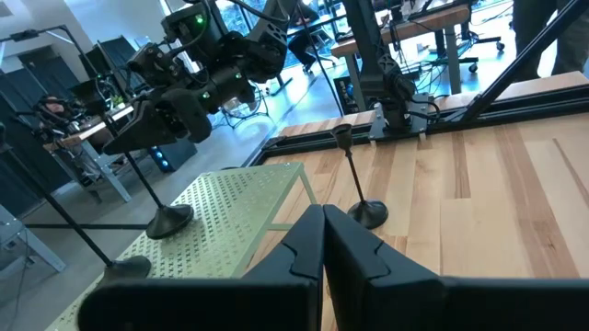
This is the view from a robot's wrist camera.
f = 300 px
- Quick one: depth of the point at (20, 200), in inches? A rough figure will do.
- 150 inches
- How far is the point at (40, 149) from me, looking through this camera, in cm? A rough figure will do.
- 366 centimeters
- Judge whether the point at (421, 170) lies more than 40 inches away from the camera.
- no
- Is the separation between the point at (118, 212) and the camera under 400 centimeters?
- yes
